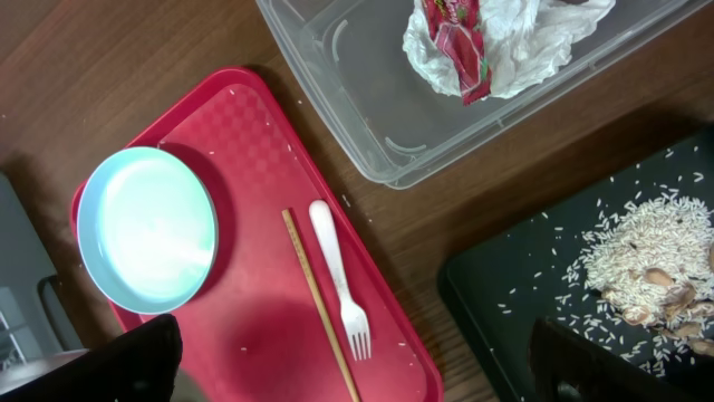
[INFO] closest to claw, the chopstick at pixel (286, 212) or the pale blue plate at pixel (147, 233): chopstick
[INFO] the white fork at pixel (353, 314) approach depth from the fingertips (inches): 8
[INFO] gripper approach offset of the red wrapper at pixel (464, 51) (inches): 10
[INFO] the red wrapper at pixel (464, 51) horizontal side vs hand: right
